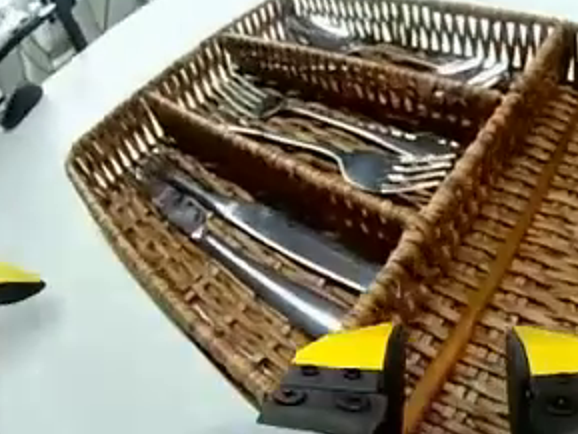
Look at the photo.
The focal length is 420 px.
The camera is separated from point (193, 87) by 336 millimeters.
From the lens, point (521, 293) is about 159 millimeters away.
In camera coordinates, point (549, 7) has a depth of 300 millimeters.
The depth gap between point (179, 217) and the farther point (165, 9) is 380 millimeters.
